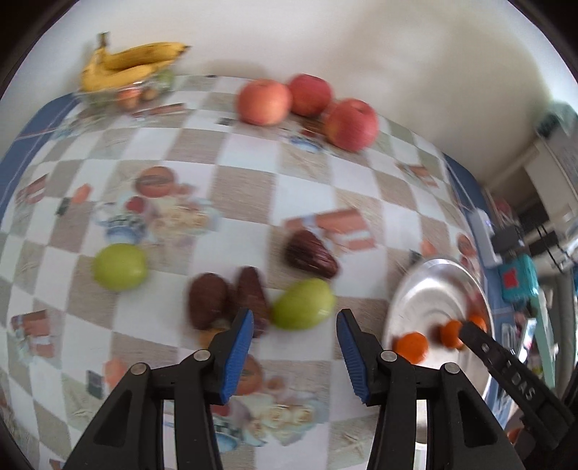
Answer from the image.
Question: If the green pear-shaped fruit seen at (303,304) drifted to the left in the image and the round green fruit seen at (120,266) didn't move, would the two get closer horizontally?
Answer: yes

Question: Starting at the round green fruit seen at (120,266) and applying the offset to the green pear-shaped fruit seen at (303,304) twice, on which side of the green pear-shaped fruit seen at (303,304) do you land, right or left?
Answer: right

